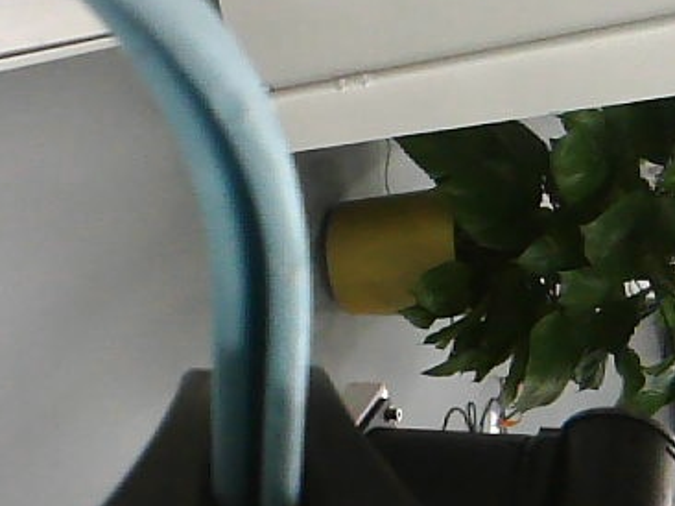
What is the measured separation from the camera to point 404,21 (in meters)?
1.545

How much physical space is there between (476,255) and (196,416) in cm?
185.3

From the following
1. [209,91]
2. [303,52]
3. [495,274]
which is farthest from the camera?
[495,274]

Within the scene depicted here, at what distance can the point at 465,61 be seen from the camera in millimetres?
1521

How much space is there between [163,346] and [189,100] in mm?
1475

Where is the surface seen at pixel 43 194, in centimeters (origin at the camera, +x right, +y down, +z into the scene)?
(-42.9, -8.4, 130.4)

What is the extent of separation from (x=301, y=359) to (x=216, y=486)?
0.75 inches

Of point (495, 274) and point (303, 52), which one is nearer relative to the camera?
point (303, 52)

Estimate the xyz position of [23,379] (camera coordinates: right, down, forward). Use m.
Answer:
(-0.433, 0.175, 1.243)

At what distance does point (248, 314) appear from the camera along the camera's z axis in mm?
92

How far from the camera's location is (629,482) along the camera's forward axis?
441 millimetres

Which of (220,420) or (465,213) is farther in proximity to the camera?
(465,213)

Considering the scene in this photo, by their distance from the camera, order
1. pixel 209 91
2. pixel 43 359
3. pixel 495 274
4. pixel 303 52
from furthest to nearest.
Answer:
pixel 495 274, pixel 303 52, pixel 43 359, pixel 209 91

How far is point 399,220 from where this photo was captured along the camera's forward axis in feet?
6.532

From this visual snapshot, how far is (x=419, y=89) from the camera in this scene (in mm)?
1572

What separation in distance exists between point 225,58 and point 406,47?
4.973 ft

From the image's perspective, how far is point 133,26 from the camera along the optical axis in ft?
0.257

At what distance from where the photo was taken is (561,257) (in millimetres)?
1788

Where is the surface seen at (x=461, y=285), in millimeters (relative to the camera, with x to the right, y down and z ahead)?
(255, 66, 1928)

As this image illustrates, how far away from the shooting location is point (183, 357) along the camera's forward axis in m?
1.567

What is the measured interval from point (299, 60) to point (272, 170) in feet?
5.252

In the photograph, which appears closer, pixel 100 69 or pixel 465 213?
pixel 100 69

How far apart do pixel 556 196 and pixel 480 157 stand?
0.166 m
